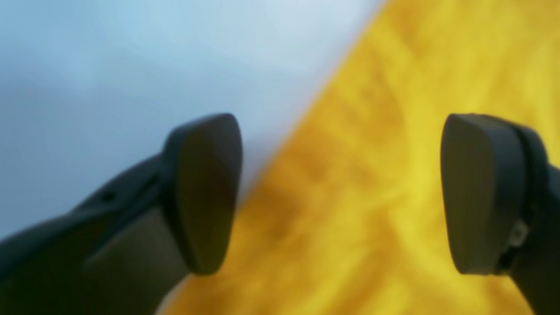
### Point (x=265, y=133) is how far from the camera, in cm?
Point (x=265, y=133) sits about 12.3 cm away.

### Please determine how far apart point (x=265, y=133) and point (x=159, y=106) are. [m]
Approximately 0.032 m.

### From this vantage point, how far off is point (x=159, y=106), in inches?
Approximately 4.7 in.

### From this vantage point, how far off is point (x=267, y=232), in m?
Approximately 0.119 m.

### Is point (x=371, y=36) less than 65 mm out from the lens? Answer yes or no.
No.

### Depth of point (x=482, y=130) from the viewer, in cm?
The camera is 7.6 cm from point (x=482, y=130).

